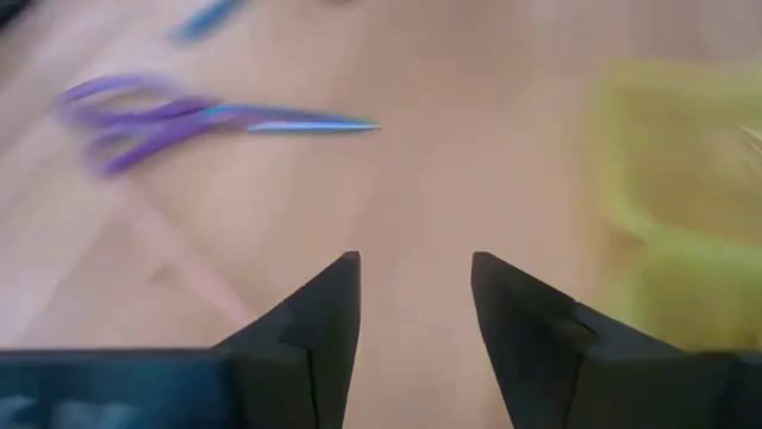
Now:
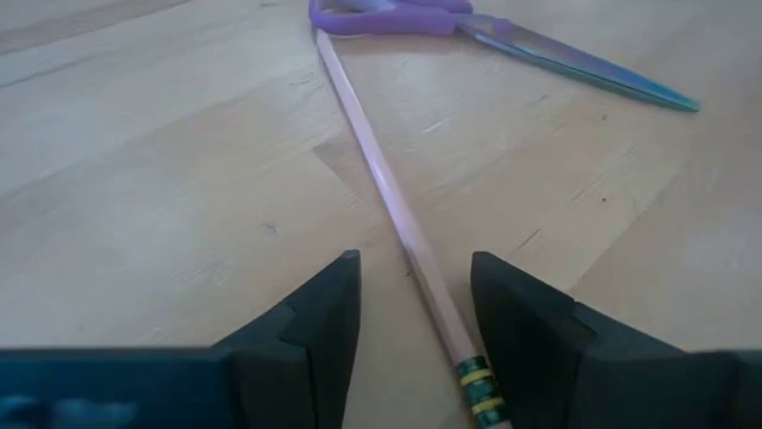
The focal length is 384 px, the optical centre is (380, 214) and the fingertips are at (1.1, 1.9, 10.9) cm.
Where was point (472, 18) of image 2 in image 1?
[211, 115]
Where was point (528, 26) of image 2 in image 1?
[251, 104]
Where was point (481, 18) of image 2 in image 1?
[218, 113]
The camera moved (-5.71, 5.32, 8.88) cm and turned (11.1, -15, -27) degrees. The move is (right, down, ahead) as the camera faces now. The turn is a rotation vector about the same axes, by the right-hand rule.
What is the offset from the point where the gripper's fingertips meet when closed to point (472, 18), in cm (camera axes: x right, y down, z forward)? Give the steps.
Match in image 1: (211, 115)
Lens distortion: small
Corrected for the turn = (211, 115) rotated by (-11.1, 15, 27) degrees = (362, 156)
Shift in y = 156 - 18 = 138 px
Pixels from centre = 156 - 214 = -58 px
Depth = (focal length * move down - pixels from centre * move ahead) / shift = (384 * 5.32 - (-58) * 8.88) / 138 = (2042.88 - (-515.04)) / 138 = 2557.92 / 138 = 18.5 cm
Right of the camera = (x - centre x) * depth / focal length = (472 - 380) * 18.5 / 384 = 4.4 cm
Down from the camera = (y - centre y) * depth / focal length = (18 - 214) * 18.5 / 384 = -9.4 cm
From the fingertips = (right, down, depth) - fingertips = (4.4, -9.4, 18.5) - (1.1, 1.9, 10.9) = (3.3, -11.3, 7.6) cm
Between the fingers? no
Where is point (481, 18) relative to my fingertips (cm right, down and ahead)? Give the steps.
Match in image 1: (218, 113)
Lens distortion: small
Corrected for the turn = (218, 113) rotated by (-11.1, 15, 27) degrees = (368, 157)
Shift in y = 157 - 18 = 139 px
Pixels from centre = 157 - 214 = -57 px
Depth = (focal length * move down - pixels from centre * move ahead) / shift = (384 * 5.32 - (-57) * 8.88) / 139 = (2042.88 - (-506.16)) / 139 = 2549.04 / 139 = 18.3 cm
Right of the camera = (x - centre x) * depth / focal length = (481 - 380) * 18.3 / 384 = 4.8 cm
Down from the camera = (y - centre y) * depth / focal length = (18 - 214) * 18.3 / 384 = -9.3 cm
From the fingertips = (right, down, depth) - fingertips = (4.8, -9.3, 18.3) - (1.1, 1.9, 10.9) = (3.7, -11.2, 7.4) cm
Between the fingers? no
